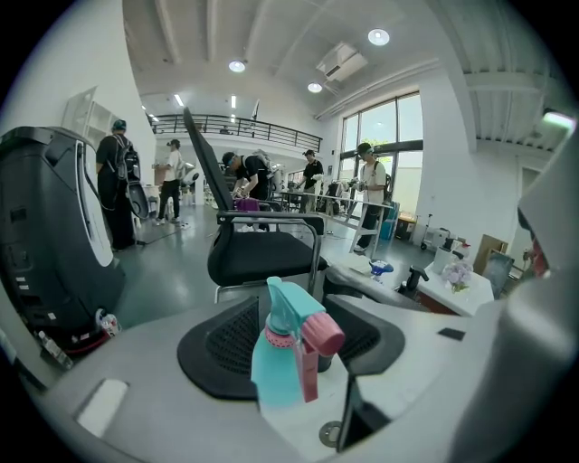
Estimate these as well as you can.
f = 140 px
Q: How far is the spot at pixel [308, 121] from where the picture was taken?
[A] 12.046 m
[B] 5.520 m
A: B
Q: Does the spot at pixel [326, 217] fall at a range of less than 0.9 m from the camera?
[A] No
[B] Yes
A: A
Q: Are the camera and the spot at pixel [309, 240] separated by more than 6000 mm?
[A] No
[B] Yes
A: A
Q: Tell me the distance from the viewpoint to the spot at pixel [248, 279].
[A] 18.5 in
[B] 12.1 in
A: A
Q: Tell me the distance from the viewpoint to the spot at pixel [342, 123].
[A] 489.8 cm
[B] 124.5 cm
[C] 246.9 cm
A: A
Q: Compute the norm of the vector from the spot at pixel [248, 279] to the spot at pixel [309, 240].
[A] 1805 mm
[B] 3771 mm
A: A
